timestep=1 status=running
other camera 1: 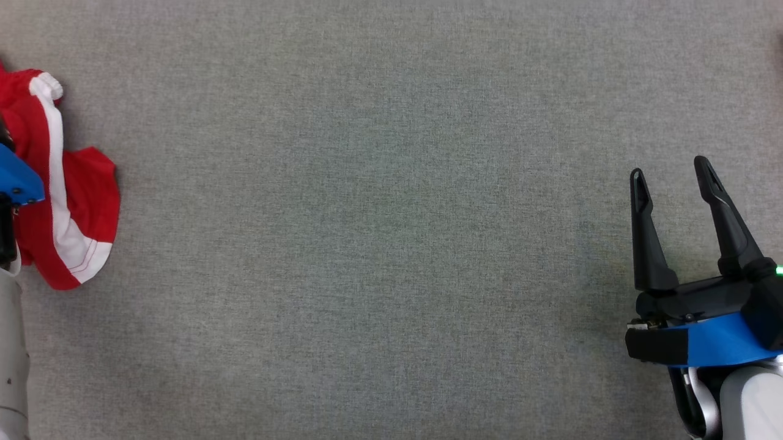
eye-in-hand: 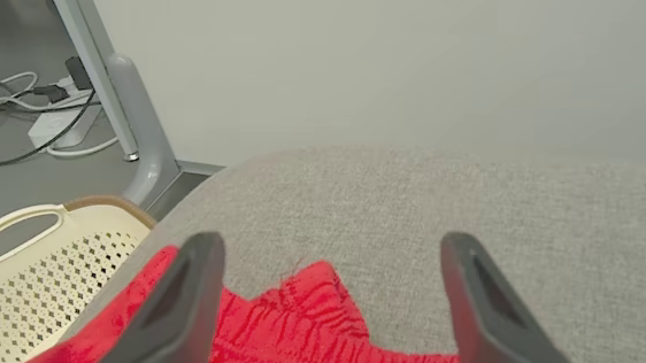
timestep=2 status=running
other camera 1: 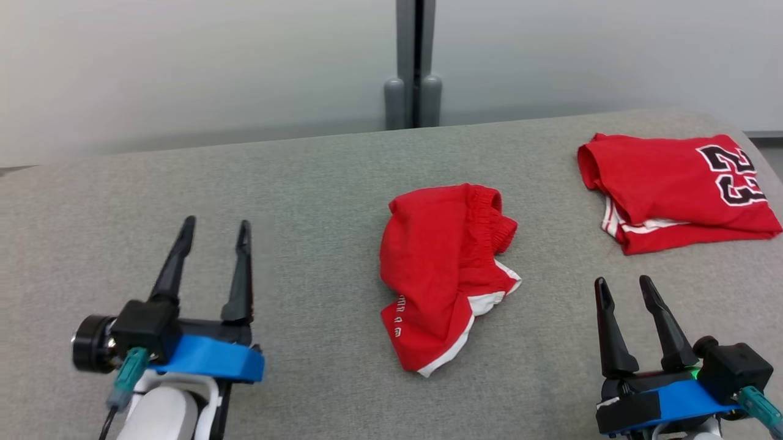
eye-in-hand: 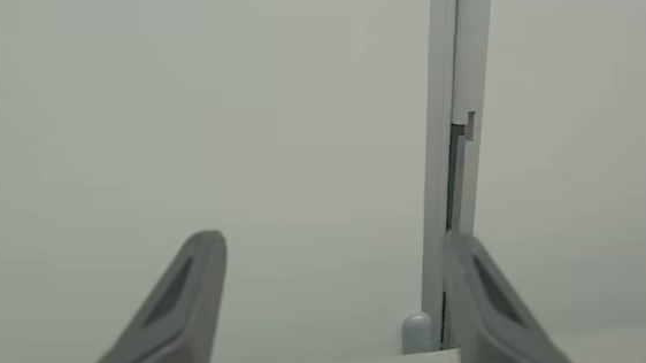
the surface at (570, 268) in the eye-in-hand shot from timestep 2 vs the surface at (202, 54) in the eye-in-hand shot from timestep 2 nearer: surface at (202, 54) in the eye-in-hand shot from timestep 2
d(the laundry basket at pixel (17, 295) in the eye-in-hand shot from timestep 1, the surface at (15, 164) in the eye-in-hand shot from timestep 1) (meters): 0.473
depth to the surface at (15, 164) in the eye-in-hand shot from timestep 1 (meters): 1.040
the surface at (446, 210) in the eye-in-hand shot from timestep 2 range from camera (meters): 0.703
